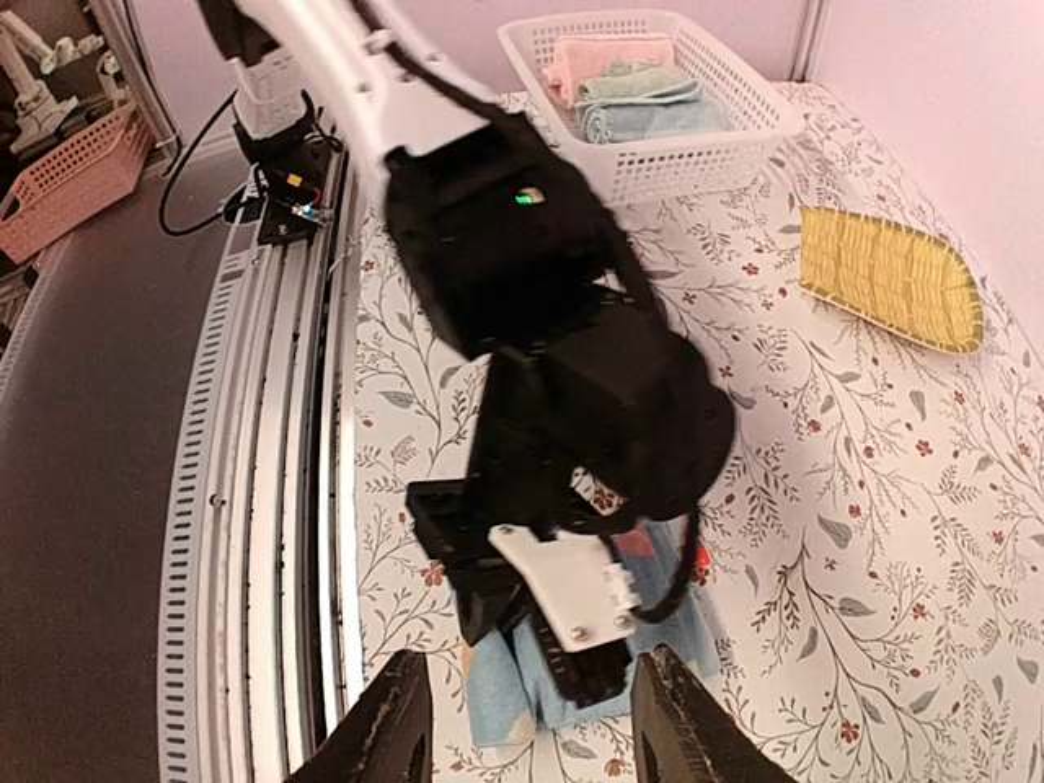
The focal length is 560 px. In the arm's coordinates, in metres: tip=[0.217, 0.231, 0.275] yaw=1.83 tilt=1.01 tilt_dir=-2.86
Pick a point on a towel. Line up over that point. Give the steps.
Towel: at (513, 697)
Going straight down, the gripper lands at: (551, 693)
Error right in the image ≈ -0.023 m
Error up in the image ≈ -0.002 m
Image right, in the arm's axes = (cos(yaw), sin(yaw)) = (cos(1.83), sin(1.83)) = (-0.256, 0.967)
Image up, in the arm's axes = (-sin(yaw), cos(yaw)) = (-0.967, -0.256)
Move = error right * image right + error up * image up = -0.023 * (-0.256, 0.967) + (-0.002) * (-0.967, -0.256) = (0.008, -0.022) m
Target = tip + move = (0.217, 0.231) + (0.008, -0.022) = (0.225, 0.209) m
Distance to move = sqrt(0.008^2 + (-0.022)^2) = 0.023 m
Lined up already (within 0.02 m)? 0.023 >= 0.02, so no
